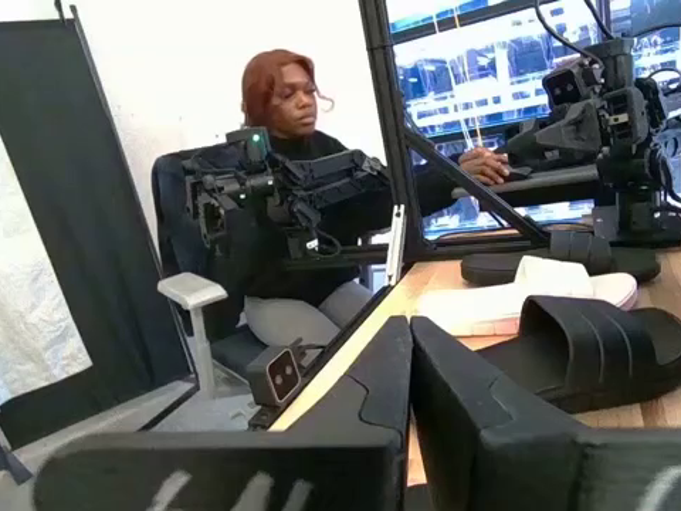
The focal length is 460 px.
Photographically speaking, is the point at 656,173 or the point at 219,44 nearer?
the point at 656,173

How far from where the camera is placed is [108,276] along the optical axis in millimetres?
2034

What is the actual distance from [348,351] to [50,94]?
75.88 inches

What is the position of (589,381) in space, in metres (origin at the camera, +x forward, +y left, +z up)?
(0.349, -0.196, -0.099)

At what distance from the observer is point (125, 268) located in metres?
2.09

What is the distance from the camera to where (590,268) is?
24.23 inches

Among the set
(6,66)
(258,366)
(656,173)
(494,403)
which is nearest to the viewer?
(494,403)

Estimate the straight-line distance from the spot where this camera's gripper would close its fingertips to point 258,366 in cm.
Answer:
37.2

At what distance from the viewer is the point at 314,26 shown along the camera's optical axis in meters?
2.12

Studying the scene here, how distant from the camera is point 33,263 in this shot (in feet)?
5.88

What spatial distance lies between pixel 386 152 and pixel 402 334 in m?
0.73

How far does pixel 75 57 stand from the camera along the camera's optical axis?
1968mm

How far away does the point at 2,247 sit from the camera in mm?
1724

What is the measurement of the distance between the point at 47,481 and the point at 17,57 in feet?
7.50

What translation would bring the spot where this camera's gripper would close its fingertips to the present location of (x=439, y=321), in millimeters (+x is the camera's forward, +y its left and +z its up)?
(417, -97, -57)

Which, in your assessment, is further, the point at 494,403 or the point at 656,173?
the point at 656,173

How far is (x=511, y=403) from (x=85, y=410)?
7.512ft

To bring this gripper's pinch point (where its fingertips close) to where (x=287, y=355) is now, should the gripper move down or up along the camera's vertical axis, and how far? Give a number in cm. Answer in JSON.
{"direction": "down", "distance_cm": 8.6}

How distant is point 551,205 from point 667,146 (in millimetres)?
363

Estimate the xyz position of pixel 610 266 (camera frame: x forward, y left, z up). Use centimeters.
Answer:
(60.4, -36.9, -1.4)

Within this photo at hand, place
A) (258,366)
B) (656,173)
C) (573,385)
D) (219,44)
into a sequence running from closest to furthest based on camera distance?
1. (573,385)
2. (258,366)
3. (656,173)
4. (219,44)

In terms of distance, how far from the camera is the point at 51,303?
6.036ft

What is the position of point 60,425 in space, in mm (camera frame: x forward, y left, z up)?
(1910, 1129, -685)

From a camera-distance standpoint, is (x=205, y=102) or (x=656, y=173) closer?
(x=656, y=173)

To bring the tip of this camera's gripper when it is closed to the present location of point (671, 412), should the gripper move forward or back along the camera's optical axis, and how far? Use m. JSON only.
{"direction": "forward", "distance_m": 0.235}

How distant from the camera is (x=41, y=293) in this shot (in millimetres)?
1816

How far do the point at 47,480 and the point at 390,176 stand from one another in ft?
2.59
